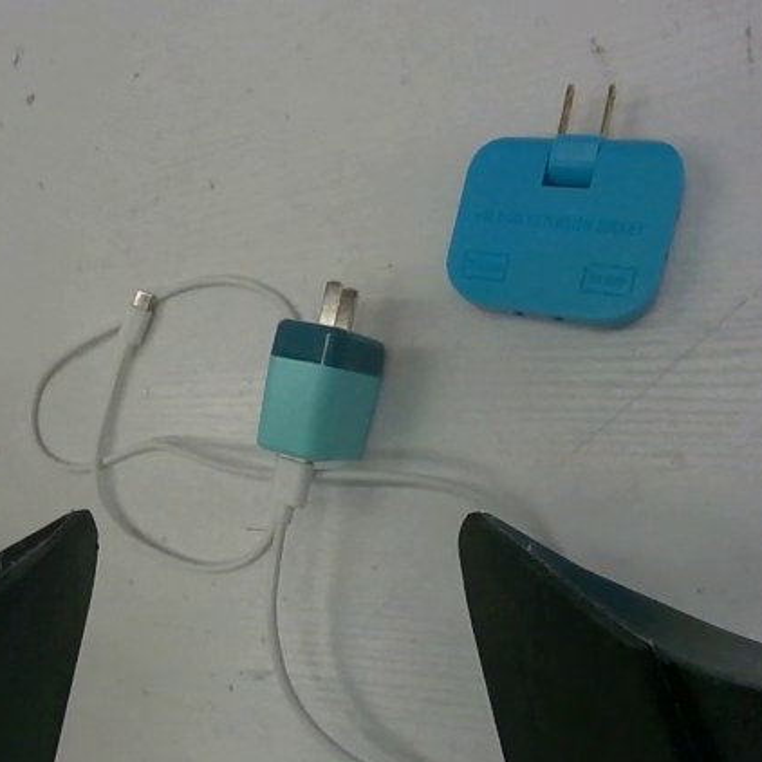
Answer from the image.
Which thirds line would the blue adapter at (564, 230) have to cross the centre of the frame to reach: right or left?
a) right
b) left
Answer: b
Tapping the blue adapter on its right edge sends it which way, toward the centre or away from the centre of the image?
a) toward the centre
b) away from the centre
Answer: a
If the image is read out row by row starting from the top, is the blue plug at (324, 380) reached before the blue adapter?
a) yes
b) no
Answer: b
